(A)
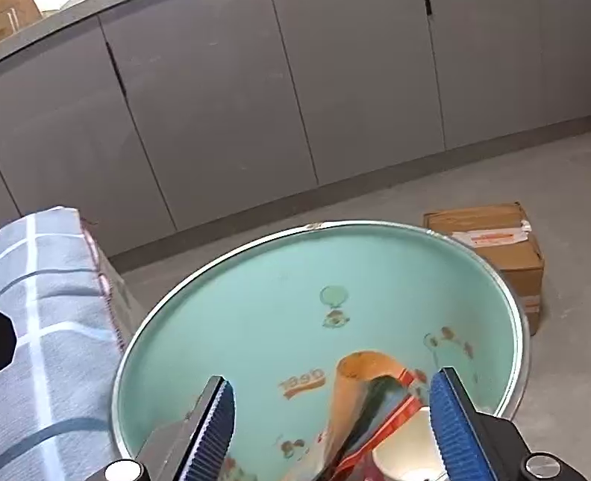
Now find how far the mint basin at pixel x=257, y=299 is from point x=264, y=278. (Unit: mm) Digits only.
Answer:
16
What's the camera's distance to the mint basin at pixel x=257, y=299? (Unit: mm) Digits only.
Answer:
324
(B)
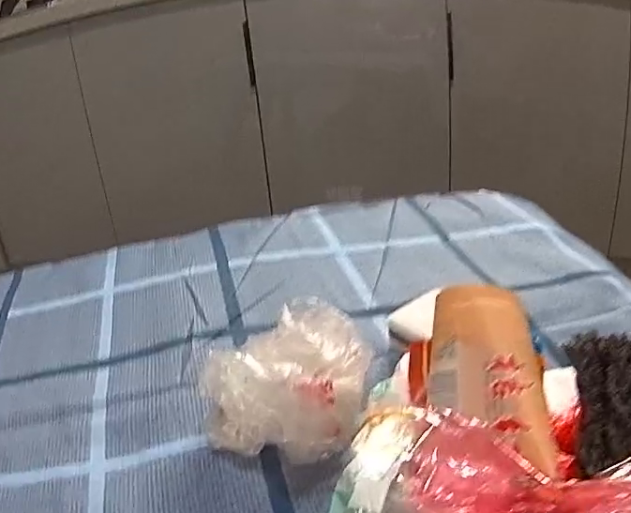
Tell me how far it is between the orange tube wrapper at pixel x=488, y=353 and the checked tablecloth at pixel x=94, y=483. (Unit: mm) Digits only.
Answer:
229
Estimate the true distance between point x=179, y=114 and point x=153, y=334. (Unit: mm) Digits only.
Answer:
985
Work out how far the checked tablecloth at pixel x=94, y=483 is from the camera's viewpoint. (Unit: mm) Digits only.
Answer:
298
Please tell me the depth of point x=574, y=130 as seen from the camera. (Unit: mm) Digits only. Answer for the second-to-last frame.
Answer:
1369
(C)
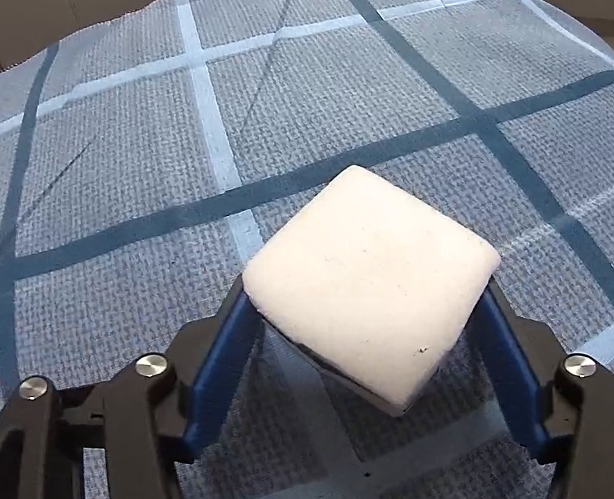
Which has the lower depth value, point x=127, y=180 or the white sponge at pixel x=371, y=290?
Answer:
white sponge at pixel x=371, y=290
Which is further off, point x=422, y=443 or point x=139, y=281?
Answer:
point x=139, y=281
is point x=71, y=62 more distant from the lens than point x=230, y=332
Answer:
yes
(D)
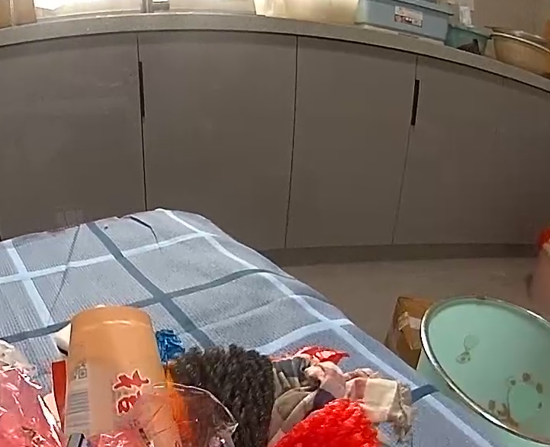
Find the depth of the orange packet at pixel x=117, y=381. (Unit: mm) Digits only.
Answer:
201
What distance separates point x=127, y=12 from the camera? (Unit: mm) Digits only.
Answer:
1516
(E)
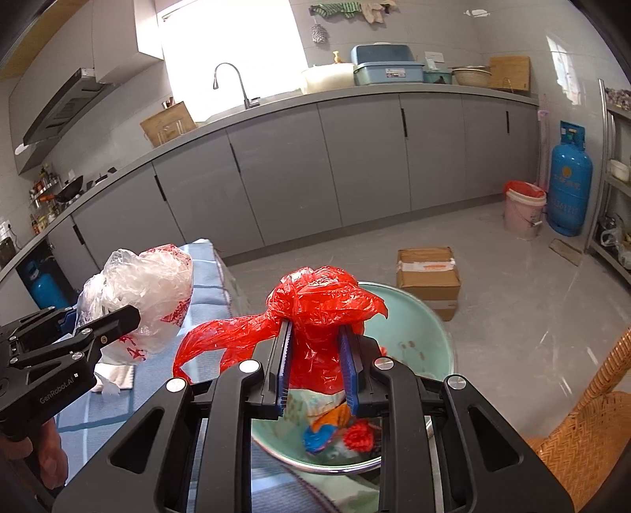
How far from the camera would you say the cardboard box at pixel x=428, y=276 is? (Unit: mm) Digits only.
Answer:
725
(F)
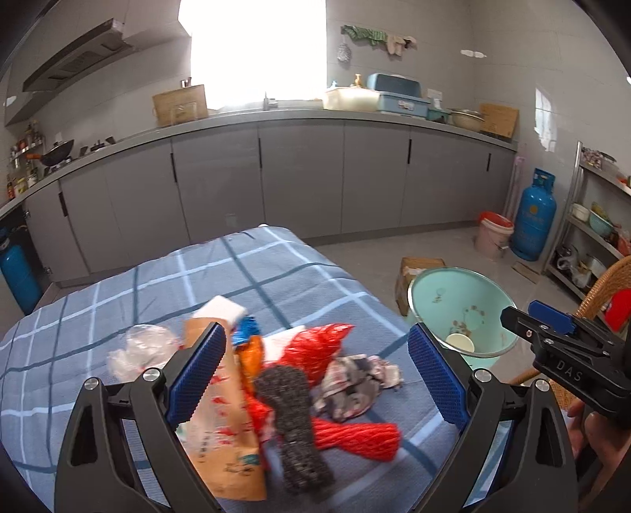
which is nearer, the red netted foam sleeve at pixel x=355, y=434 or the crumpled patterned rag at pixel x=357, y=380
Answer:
red netted foam sleeve
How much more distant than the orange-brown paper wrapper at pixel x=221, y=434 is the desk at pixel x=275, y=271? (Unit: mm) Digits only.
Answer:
276
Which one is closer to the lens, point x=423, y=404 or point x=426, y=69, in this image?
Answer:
point x=423, y=404
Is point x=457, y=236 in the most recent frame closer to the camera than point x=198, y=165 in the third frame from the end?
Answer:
no
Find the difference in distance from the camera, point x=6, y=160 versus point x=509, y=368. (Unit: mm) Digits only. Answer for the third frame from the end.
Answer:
587
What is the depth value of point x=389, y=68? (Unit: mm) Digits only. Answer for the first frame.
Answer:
1178
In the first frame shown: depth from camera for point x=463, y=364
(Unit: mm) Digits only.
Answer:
290
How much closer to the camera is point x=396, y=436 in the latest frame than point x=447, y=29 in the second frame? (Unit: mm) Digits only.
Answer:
999
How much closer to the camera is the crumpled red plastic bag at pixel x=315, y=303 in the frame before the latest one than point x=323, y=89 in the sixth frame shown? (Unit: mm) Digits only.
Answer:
1298
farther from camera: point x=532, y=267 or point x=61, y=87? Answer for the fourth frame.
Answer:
point x=532, y=267
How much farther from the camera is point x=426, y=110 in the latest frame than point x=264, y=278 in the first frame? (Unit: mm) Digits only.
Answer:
994
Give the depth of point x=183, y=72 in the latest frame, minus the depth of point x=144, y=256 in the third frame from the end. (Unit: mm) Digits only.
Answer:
576
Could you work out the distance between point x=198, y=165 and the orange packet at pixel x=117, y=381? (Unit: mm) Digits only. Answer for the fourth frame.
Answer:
1125
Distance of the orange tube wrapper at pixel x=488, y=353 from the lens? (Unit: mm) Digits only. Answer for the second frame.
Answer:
250
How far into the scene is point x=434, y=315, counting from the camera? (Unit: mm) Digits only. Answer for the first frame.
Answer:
303
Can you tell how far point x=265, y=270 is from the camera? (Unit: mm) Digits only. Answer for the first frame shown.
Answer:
321
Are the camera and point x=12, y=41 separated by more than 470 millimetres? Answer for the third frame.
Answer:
yes
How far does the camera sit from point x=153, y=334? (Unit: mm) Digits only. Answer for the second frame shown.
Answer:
427
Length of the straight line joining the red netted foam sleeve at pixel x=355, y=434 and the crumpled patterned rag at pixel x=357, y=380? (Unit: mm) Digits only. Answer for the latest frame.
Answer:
55
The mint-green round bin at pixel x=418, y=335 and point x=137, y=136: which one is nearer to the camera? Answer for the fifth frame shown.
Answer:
mint-green round bin at pixel x=418, y=335
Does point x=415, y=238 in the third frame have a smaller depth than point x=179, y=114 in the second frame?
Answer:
yes
